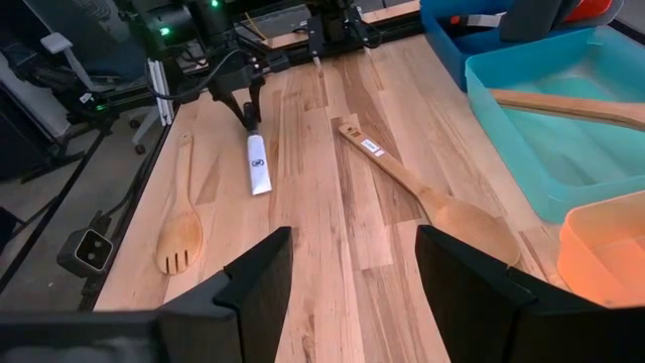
Someone meant to say 'the right one' of the wooden spatula located at (456, 217) and the wooden spoon located at (617, 114), as the camera sees them, but said 'the left one' by mistake. Which did they intend, the wooden spoon located at (617, 114) or the wooden spatula located at (456, 217)? Answer: The wooden spoon.
If the wooden spatula located at (456, 217) and the wooden spoon located at (617, 114) swapped places, on which side of the wooden spatula located at (456, 217) would the wooden spoon located at (617, 114) then be in the image, right or left? Answer: Left.
Viewing this photo on a small screen that starts at the top and scrolls down, which of the wooden spatula located at (456, 217) or the wooden spoon located at (617, 114) comes into view first? Answer: The wooden spoon.
